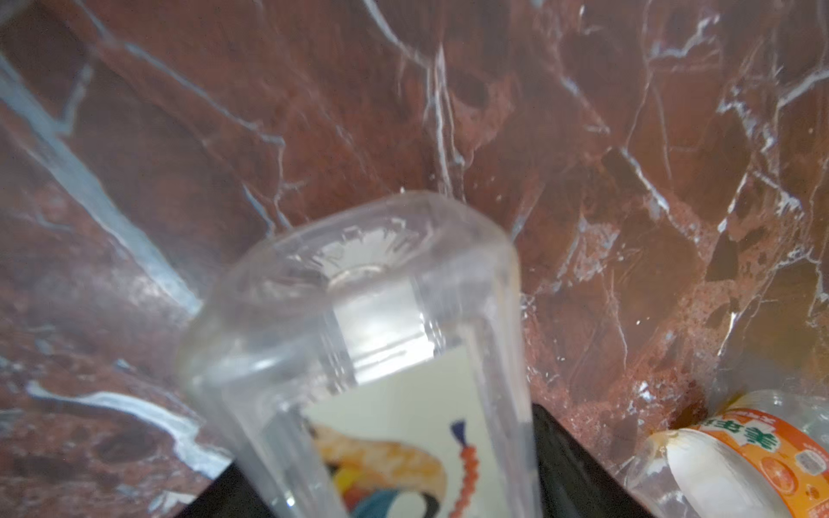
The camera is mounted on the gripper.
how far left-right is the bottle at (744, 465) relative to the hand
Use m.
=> It comes to 0.166 meters right.
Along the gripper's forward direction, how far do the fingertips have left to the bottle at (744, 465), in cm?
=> 2.3 centimeters forward.
